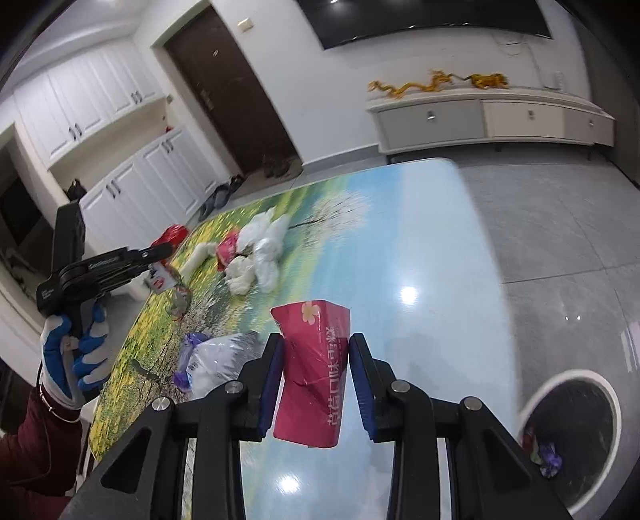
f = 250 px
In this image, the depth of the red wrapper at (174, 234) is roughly 25 cm.
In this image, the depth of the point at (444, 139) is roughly 105 cm.
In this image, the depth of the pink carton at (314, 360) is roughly 11 cm.
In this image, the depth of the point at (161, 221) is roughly 176 cm.
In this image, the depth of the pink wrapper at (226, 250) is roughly 35 cm.
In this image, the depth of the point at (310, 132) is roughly 150 cm.
